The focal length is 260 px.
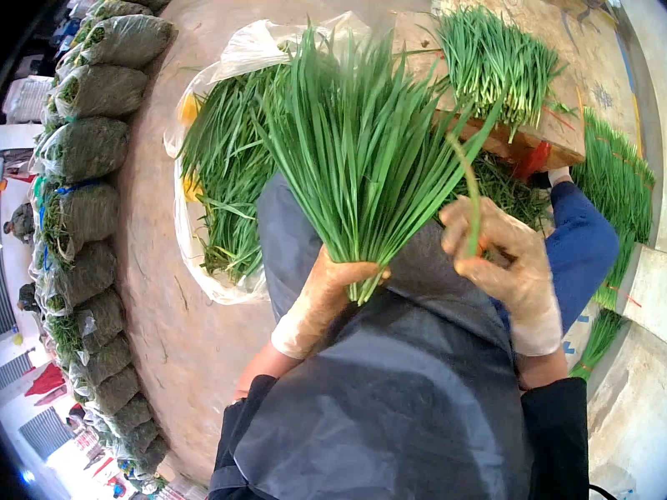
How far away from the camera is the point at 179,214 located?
512 millimetres

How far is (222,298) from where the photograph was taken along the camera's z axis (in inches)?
20.36

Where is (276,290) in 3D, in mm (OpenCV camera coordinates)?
(-100, 71, 438)

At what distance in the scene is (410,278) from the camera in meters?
0.391

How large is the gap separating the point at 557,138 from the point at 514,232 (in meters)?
0.450

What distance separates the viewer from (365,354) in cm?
29.6

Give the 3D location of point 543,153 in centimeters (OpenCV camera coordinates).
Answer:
(46.7, -22.5, 39.9)

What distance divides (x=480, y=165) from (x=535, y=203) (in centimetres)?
28.1

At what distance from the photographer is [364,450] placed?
0.528 feet

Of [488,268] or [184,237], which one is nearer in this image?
[488,268]

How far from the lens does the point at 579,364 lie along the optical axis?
23.30 inches

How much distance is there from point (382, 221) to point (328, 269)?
8.5cm

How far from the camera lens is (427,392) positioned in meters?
0.219

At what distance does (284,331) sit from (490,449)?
0.297 m

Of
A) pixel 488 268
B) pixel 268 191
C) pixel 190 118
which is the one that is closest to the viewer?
pixel 488 268

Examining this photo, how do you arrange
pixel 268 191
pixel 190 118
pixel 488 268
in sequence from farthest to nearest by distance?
pixel 190 118
pixel 268 191
pixel 488 268

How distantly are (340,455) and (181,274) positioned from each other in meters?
1.208

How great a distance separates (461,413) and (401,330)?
0.163m

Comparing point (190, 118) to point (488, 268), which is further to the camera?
point (190, 118)

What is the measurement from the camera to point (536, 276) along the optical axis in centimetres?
15.3

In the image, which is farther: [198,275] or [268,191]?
[198,275]

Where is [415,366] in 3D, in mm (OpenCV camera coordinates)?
(90, 131, 256)

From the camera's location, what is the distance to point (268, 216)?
1.407 feet
